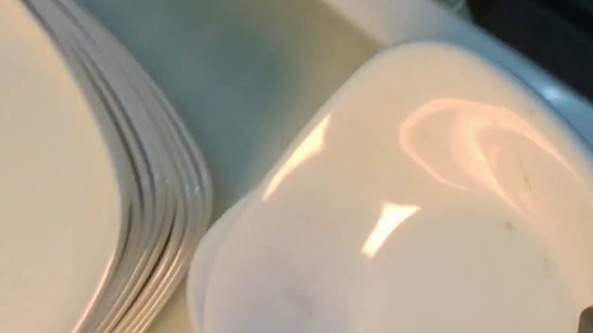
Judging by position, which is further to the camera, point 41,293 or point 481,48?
point 41,293

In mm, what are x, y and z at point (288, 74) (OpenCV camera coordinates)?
(-4, -52, 393)

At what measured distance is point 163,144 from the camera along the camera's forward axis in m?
0.369

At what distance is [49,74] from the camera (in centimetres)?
36.7

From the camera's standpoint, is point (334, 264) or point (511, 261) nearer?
point (511, 261)

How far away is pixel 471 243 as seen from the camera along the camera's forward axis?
0.587ft

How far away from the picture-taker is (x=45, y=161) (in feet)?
1.240

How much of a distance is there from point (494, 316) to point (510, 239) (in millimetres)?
21

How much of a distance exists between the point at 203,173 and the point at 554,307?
0.256 meters

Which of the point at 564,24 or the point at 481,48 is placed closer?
the point at 481,48

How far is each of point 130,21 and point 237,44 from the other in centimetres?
8.8

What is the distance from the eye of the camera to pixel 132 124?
0.357 meters

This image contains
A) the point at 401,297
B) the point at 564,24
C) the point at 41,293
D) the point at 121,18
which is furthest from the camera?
the point at 121,18

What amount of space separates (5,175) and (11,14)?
8.6 centimetres

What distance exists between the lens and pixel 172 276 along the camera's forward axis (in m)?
0.379

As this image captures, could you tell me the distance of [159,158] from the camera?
1.183 ft

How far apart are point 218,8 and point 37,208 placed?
0.501 feet

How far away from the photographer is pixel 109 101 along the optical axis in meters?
0.356

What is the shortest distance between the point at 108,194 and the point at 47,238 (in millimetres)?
65

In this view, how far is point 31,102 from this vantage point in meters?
0.385

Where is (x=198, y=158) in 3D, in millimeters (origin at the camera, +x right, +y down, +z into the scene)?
(-54, -5, 393)

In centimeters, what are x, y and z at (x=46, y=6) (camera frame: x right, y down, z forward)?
(-13.3, -8.5, 39.3)

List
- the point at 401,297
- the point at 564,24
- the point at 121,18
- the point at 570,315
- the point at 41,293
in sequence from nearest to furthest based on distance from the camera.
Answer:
the point at 570,315 → the point at 401,297 → the point at 564,24 → the point at 41,293 → the point at 121,18
